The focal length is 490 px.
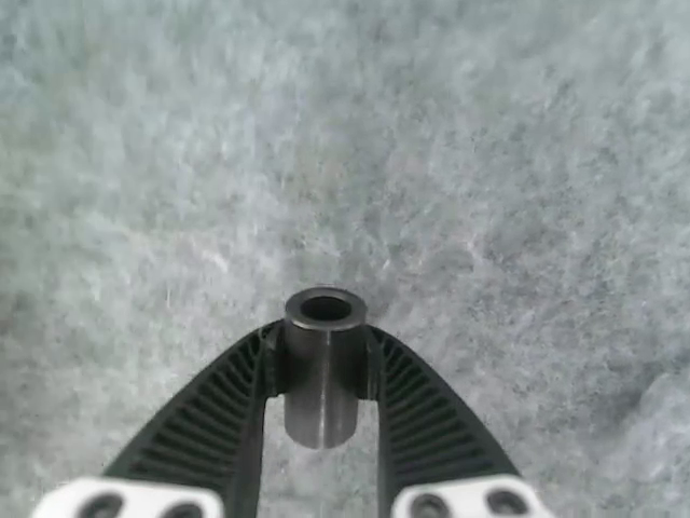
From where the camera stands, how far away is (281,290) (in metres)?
0.135

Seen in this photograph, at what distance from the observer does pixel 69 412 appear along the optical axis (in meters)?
0.148

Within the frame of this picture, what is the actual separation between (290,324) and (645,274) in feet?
0.306

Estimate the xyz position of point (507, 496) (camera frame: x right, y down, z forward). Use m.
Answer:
(0.025, 0.037, 0.075)

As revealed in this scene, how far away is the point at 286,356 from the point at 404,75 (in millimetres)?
76

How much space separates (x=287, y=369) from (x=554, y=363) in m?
0.073

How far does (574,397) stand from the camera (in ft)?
0.444

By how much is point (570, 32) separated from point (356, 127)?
0.056 m

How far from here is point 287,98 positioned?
12.7cm

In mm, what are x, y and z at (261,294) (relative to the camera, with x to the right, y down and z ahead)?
(-22, 11, 136)

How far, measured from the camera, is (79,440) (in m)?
0.150

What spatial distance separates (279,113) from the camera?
0.418 feet

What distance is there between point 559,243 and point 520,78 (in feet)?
0.141

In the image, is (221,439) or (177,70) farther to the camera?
(177,70)

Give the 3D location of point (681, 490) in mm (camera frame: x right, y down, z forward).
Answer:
(98, 68, 139)

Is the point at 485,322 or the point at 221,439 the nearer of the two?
the point at 221,439

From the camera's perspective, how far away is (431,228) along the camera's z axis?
12.9 cm

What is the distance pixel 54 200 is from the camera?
136mm

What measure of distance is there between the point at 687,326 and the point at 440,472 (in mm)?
92

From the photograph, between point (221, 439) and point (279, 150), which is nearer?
point (221, 439)

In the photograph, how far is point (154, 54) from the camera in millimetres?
128
